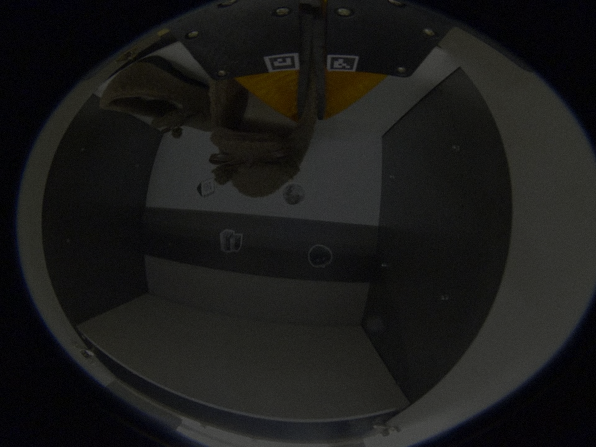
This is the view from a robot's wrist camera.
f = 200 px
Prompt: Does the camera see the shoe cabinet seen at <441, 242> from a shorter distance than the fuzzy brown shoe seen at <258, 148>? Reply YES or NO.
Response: NO

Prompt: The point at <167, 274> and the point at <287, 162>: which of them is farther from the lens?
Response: the point at <167, 274>

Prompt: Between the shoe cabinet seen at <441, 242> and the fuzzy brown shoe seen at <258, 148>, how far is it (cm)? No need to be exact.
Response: about 19 centimetres

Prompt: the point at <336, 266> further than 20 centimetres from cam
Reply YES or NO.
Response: YES

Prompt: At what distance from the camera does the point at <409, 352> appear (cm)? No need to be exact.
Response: about 16 centimetres

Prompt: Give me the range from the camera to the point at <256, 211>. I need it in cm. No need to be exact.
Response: about 37 centimetres

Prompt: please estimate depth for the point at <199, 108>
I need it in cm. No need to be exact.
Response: about 20 centimetres

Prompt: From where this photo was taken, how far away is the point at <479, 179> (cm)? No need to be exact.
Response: about 10 centimetres

